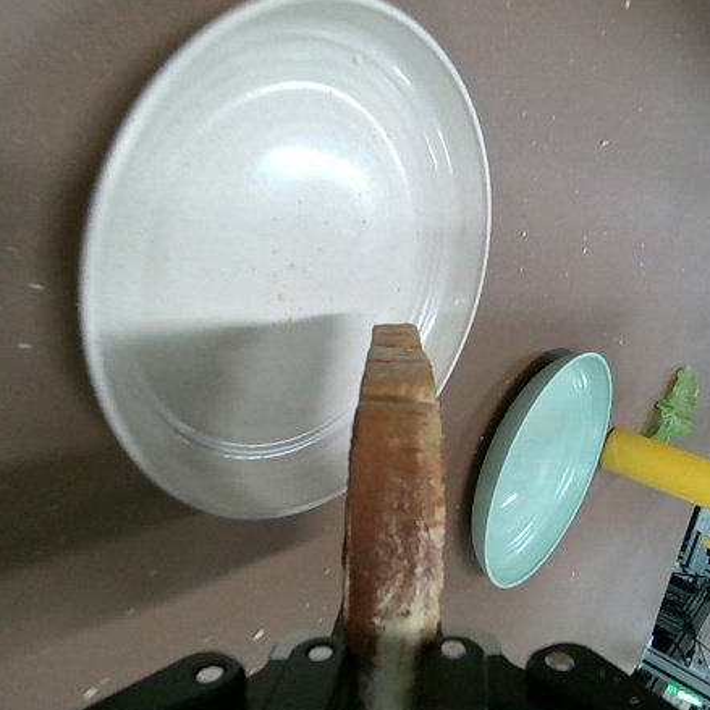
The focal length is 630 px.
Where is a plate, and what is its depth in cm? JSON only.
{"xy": [293, 190], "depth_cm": 23.7}
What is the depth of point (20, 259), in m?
0.18
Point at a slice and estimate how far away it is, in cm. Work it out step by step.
Location: (395, 495)
Opposite edges: (347, 535), (444, 537)
Apparent size = √((444 - 347)² + (537 - 535)²) = 97 px
Real size ≈ 1.8 cm
Depth = focal length · real size / apparent size = 630 · 1.8 / 97 = 11.7 cm
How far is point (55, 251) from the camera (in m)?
0.18
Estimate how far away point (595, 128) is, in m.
0.44
